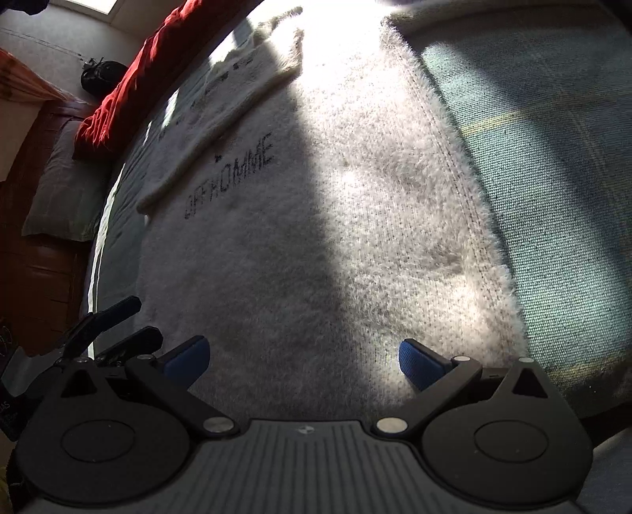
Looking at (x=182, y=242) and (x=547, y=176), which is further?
(x=182, y=242)

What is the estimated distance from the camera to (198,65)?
563mm

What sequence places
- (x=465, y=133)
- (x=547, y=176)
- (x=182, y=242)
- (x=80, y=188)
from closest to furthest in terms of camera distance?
(x=547, y=176), (x=465, y=133), (x=182, y=242), (x=80, y=188)

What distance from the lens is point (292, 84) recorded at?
9.59 inches

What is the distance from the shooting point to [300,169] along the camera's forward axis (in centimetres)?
21.6

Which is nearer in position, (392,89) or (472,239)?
(472,239)

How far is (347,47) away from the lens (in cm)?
20.0

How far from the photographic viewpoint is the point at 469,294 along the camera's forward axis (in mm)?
130

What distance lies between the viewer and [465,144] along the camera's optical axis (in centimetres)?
13.9

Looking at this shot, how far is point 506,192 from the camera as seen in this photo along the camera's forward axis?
0.405ft

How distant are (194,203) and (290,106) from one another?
0.527ft

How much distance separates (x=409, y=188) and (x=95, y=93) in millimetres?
2077

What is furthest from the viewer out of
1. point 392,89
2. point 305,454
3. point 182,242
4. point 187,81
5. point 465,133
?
point 187,81

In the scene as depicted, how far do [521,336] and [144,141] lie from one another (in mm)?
914

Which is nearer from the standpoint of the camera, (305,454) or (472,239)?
(305,454)

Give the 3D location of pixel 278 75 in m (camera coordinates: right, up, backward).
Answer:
(-0.027, 0.202, -0.253)

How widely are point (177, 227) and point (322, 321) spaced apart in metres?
0.251

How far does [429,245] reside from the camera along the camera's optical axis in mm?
146

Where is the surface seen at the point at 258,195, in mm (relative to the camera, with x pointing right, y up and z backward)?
(-39, 66, -244)

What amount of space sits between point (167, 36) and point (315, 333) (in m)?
0.904

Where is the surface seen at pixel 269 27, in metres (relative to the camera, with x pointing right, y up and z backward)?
(-0.051, 0.355, -0.314)

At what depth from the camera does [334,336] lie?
174 mm

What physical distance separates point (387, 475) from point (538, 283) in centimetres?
12.3
